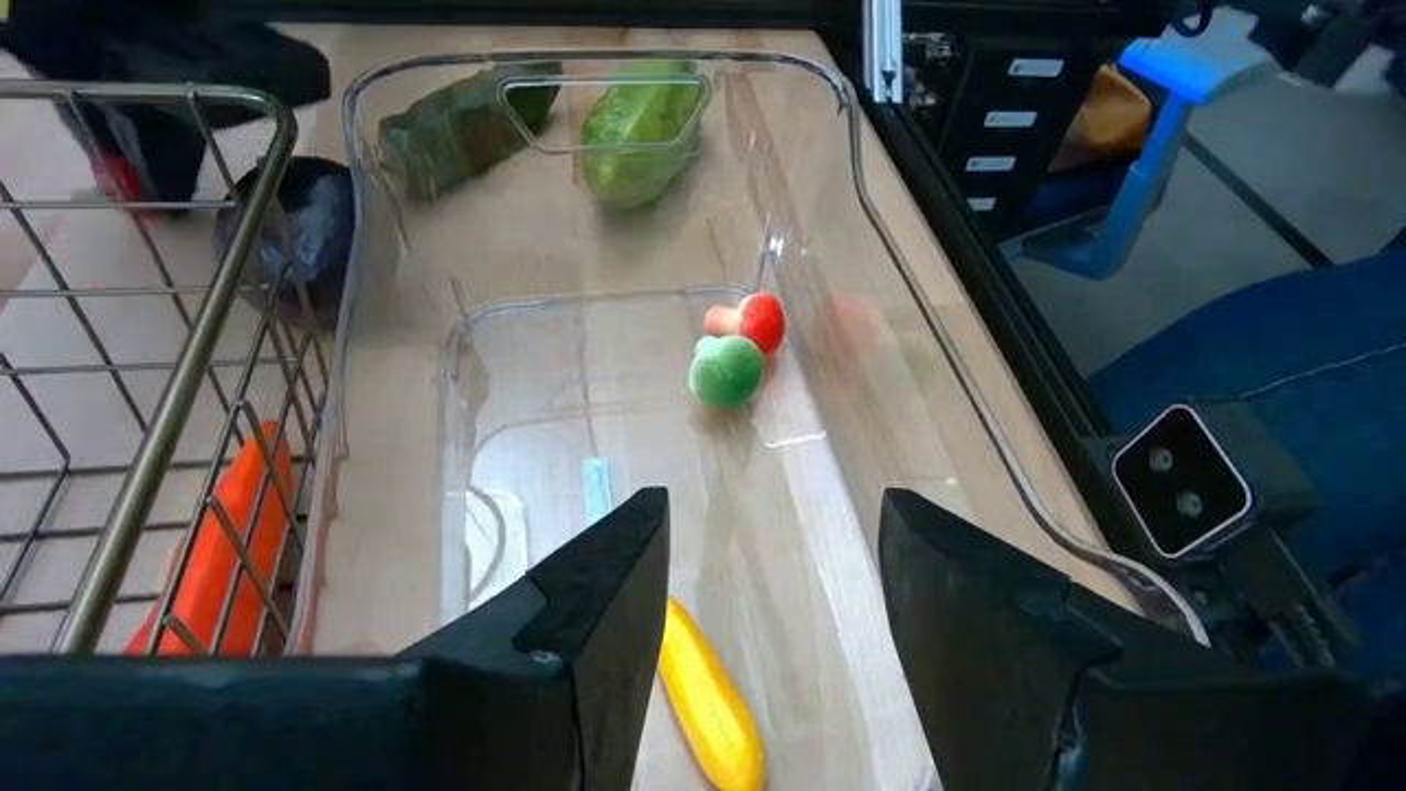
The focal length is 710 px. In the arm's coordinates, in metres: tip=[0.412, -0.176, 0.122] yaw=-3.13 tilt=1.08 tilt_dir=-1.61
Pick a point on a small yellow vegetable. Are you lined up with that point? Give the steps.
Small yellow vegetable: at (706, 699)
Going straight down, the gripper lands at: (707, 757)
Offset right in the picture ~ 0.000 m
Offset up in the picture ~ 0.015 m
Picture right, in the arm's axes = (cos(yaw), sin(yaw)) = (cos(-3.13), sin(-3.13)) = (-1.000, -0.012)
Picture up, in the arm's axes = (-sin(yaw), cos(yaw)) = (0.012, -1.000)
Move = offset right * picture right + offset up * picture up = 0.000 * (-1.000, -0.012) + 0.015 * (0.012, -1.000) = (0.000, -0.015) m
Target = tip + move = (0.412, -0.176) + (0.000, -0.015) = (0.412, -0.191) m
Length of the move = sqrt(0.000**2 + (-0.015)**2) = 0.015 m
Lined up (within 0.02 m)? 0.015 < 0.02, so yes
